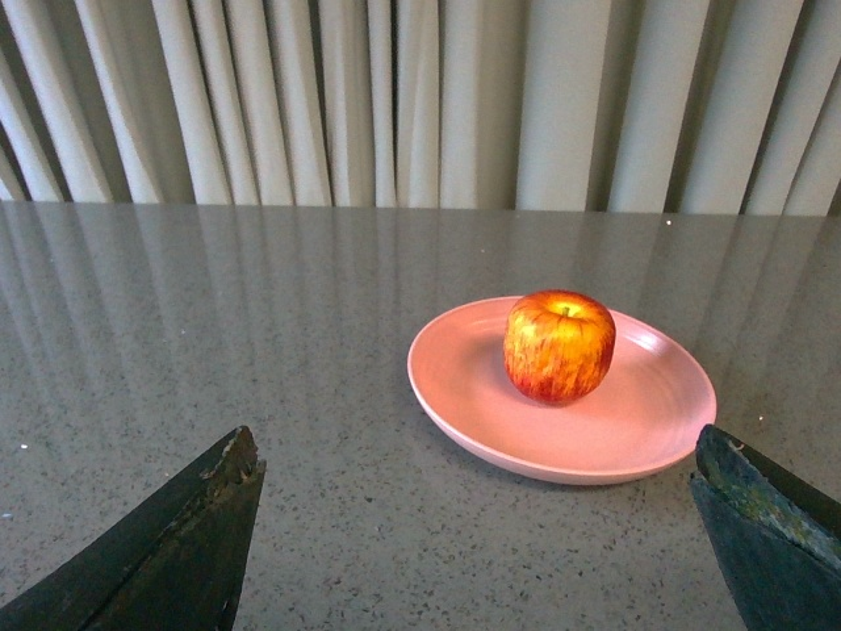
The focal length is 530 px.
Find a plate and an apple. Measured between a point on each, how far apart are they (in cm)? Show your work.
Plate: at (637, 423), depth ≈ 32.8 cm
Apple: at (559, 341), depth ≈ 30.8 cm
Difference across the image ≈ 7.6 cm
Depth difference = 32.8 - 30.8 = 2.0 cm
Total distance = √(difference across the image² + depth difference²) = √(7.6² + 2.0²) = 7.9 cm
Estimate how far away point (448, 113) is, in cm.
65.5
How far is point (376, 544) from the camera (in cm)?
25.5
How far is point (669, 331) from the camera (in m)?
0.442
